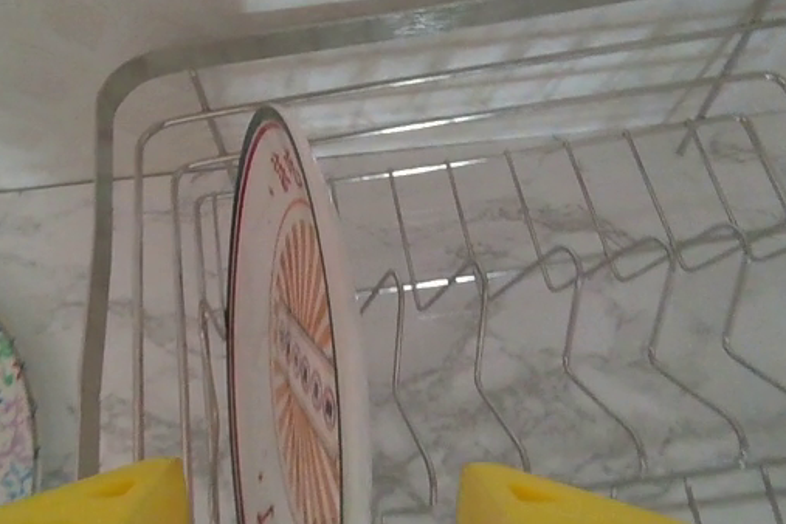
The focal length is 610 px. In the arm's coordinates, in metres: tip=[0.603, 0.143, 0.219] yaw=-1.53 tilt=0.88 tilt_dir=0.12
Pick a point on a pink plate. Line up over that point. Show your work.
Pink plate: pixel (299, 437)
Where the gripper would land: (335, 502)
Error right in the picture ≈ -0.016 m
Error up in the picture ≈ 0.024 m
Picture right, in the arm's axes = (cos(yaw), sin(yaw)) = (cos(-1.53), sin(-1.53)) = (0.041, -0.999)
Picture up, in the arm's axes = (-sin(yaw), cos(yaw)) = (0.999, 0.041)
Move = error right · picture right + error up · picture up = -0.016 · (0.041, -0.999) + 0.024 · (0.999, 0.041) = (0.023, 0.017) m
New position = tip + move = (0.603, 0.143) + (0.023, 0.017) = (0.626, 0.160) m
Distance to move = √(0.023² + 0.017²) = 0.029 m
Lined up already (within 0.02 m)? 0.029 ≥ 0.02, so no
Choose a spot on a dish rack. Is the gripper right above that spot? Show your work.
Dish rack: pixel (579, 220)
Where the gripper would land: (335, 502)
Error right in the picture ≈ 0.115 m
Error up in the picture ≈ 0.146 m
Picture right, in the arm's axes = (cos(yaw), sin(yaw)) = (cos(-1.53), sin(-1.53)) = (0.041, -0.999)
Picture up, in the arm's axes = (-sin(yaw), cos(yaw)) = (0.999, 0.041)
Move = error right · picture right + error up · picture up = 0.115 · (0.041, -0.999) + 0.146 · (0.999, 0.041) = (0.151, -0.109) m
New position = tip + move = (0.603, 0.143) + (0.151, -0.109) = (0.754, 0.034) m
Distance to move = √(0.151² + (-0.109)²) = 0.186 m
Lined up (within 0.02 m)? 0.186 ≥ 0.02, so no
